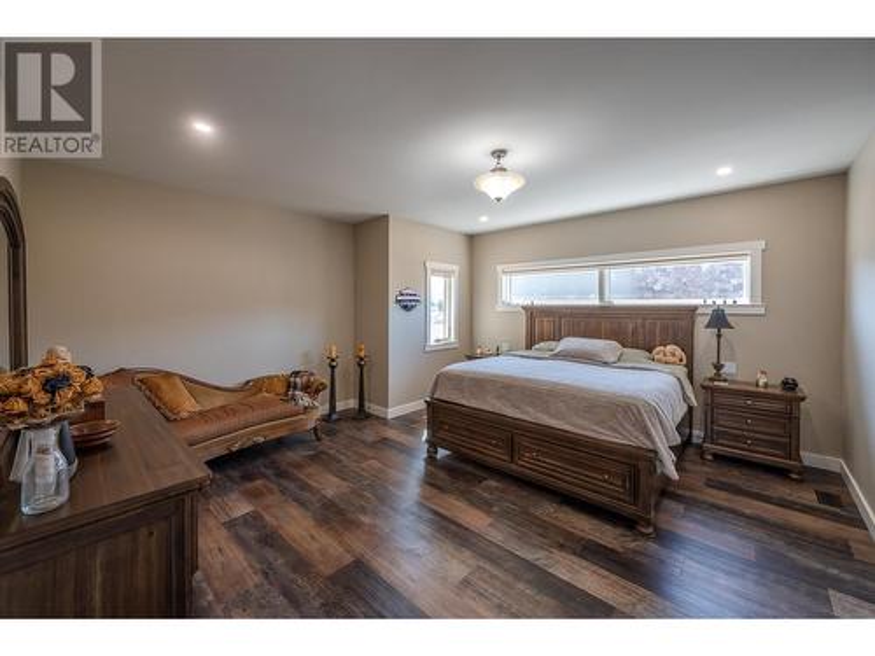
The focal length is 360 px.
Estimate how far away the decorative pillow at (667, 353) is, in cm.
378.6
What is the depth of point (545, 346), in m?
4.582
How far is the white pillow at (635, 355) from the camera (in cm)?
387.5
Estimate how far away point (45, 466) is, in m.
1.040
